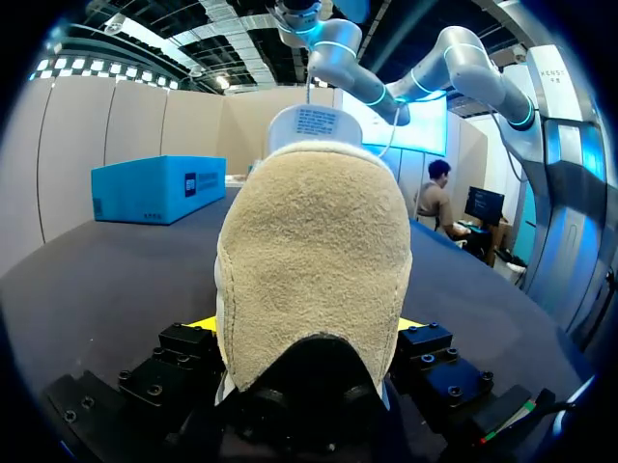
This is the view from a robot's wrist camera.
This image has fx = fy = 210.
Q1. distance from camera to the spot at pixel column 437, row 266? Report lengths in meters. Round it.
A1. about 0.28 meters

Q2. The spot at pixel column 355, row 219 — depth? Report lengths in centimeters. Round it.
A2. about 7 centimeters

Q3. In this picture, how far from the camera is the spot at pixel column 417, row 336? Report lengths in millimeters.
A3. about 78 millimeters

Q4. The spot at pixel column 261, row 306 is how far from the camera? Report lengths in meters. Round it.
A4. about 0.07 meters

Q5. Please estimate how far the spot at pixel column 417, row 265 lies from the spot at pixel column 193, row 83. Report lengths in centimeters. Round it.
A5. about 632 centimeters

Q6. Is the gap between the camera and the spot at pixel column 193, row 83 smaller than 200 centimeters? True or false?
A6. false

